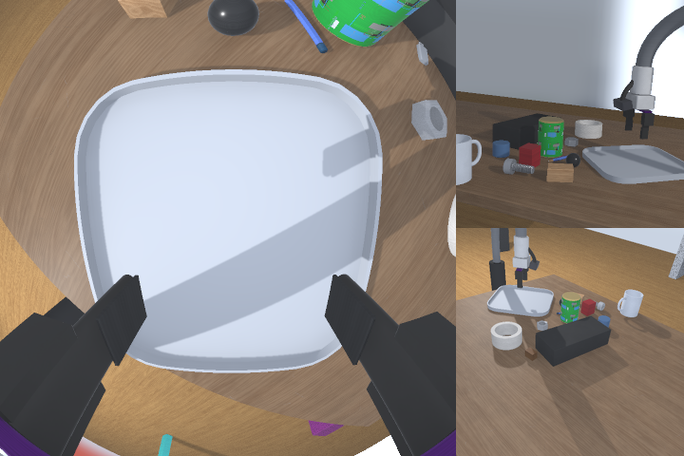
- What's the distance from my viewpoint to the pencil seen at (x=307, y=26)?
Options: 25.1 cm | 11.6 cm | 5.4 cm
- 11.6 cm
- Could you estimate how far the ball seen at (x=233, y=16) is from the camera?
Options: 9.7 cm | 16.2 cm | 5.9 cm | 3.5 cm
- 9.7 cm
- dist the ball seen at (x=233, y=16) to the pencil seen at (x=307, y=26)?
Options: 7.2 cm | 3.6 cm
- 7.2 cm
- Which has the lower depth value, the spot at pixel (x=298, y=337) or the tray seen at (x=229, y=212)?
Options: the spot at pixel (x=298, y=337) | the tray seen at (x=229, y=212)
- the tray seen at (x=229, y=212)
